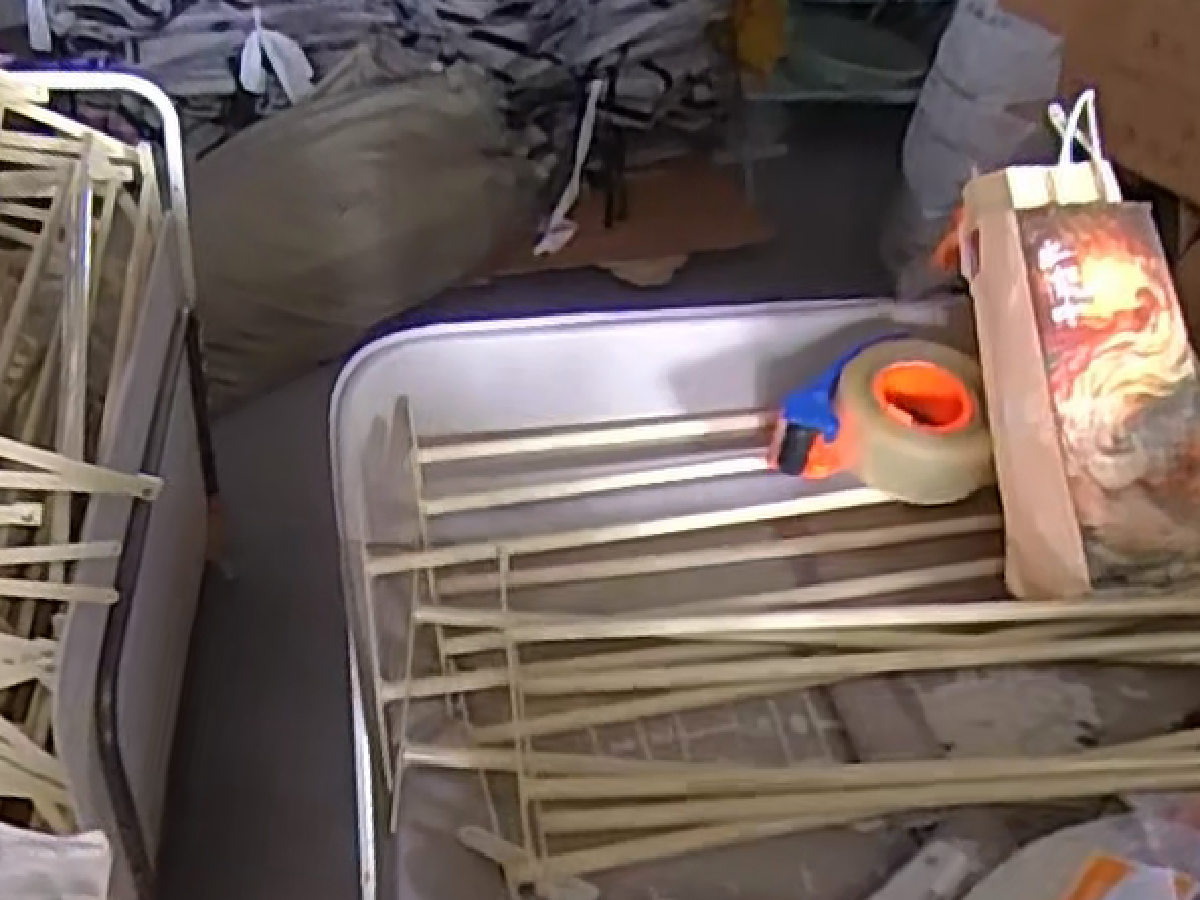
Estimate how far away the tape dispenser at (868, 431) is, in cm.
99.6
